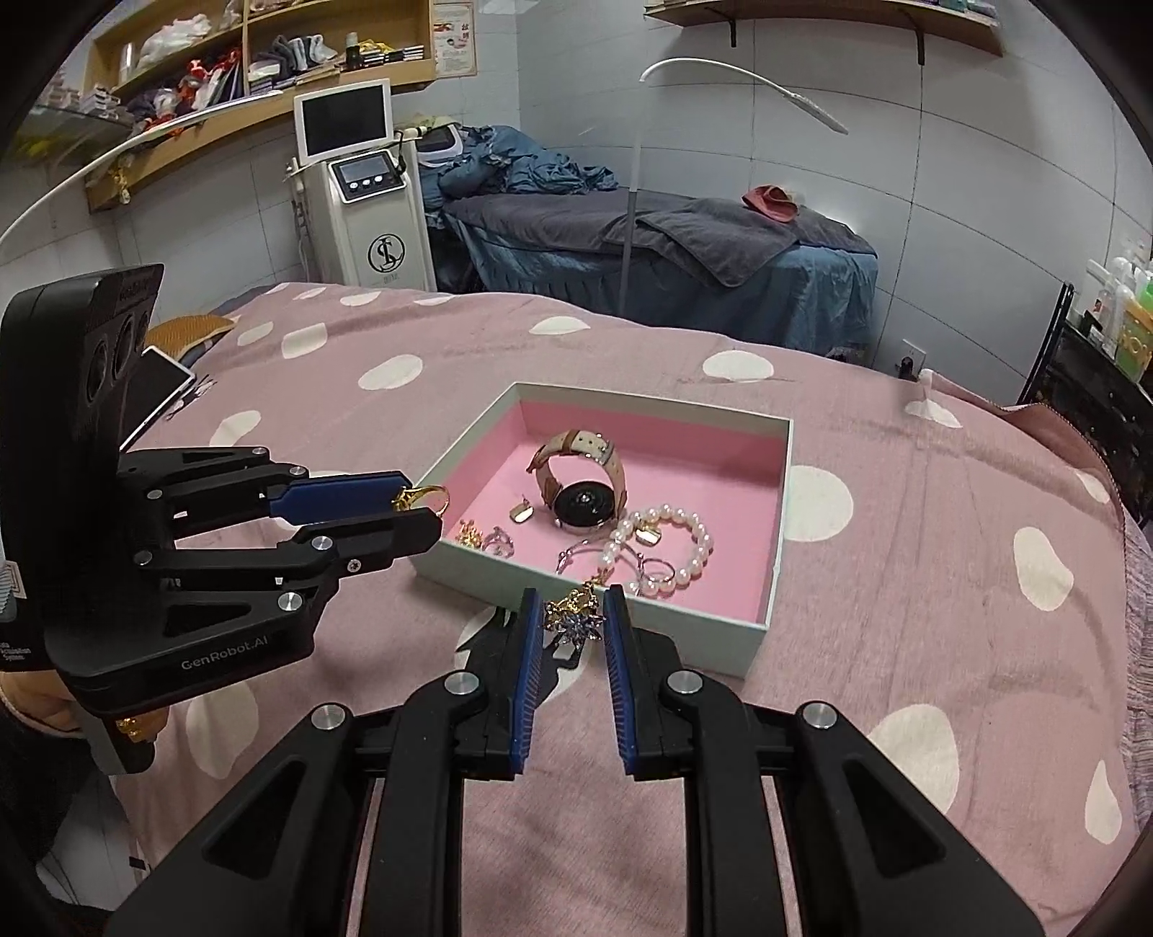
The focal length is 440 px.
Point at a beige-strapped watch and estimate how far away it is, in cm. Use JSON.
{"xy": [584, 491], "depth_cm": 27.7}
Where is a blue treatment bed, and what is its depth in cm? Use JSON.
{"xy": [647, 259], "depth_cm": 79.4}
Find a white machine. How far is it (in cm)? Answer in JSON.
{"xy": [368, 210], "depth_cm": 108.8}
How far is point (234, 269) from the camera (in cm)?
123.1
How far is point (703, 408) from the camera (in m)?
0.266
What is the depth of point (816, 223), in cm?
74.6
